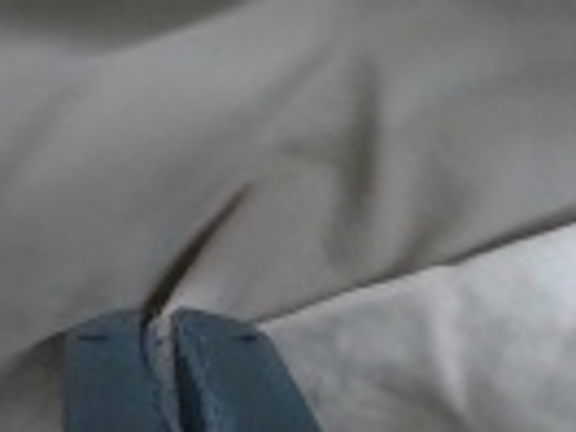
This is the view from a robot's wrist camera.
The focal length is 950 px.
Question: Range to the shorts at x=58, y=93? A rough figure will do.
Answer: Looks like 0.13 m.

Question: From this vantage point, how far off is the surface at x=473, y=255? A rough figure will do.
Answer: Roughly 0.14 m.

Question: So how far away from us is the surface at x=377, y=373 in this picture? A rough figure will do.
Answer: It's 0.12 m away.

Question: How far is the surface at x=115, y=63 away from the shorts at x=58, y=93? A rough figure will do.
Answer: I'd say 0.01 m.

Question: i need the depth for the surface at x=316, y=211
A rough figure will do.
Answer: Roughly 0.13 m.

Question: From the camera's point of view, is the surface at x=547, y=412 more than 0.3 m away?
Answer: no

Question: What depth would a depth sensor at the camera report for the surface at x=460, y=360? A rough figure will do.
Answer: Maybe 0.12 m.

